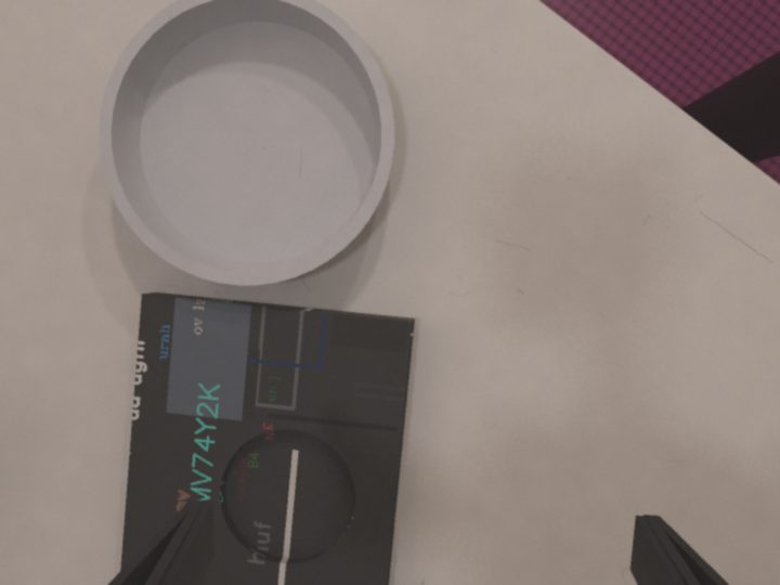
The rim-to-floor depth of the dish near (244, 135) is 13 millimeters.
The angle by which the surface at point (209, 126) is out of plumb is 90°.
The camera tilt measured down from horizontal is 85°.
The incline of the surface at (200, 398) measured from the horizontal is 0°.
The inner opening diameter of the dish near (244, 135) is 68 millimeters.
